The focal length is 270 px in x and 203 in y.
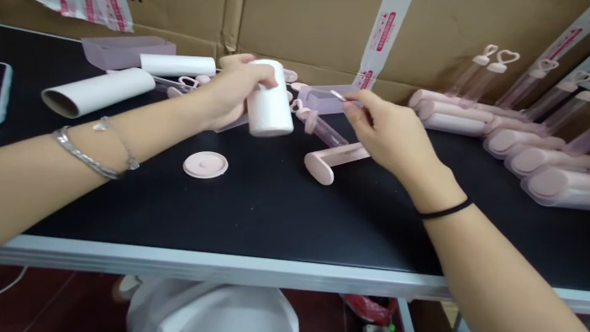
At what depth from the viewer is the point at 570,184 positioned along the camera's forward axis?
0.318 m

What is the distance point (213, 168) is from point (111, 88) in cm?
17.1

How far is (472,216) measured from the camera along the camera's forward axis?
0.225m

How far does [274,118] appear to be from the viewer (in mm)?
252

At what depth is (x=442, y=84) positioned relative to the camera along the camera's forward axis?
0.459m

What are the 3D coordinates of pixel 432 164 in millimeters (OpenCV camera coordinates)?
(120, -2, 232)

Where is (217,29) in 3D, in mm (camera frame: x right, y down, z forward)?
(-132, -298, 394)

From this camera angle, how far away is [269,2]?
35.7 cm

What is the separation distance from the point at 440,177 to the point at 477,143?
300 mm

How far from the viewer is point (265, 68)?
0.220 meters

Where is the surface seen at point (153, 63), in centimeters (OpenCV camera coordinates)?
(-19.7, -18.7, 34.8)

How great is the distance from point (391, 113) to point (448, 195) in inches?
3.96

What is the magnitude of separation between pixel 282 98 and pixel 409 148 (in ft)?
0.449

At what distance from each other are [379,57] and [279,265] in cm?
42.5

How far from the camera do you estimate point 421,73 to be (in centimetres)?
44.2

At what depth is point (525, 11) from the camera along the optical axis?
334mm

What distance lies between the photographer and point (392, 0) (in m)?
0.335
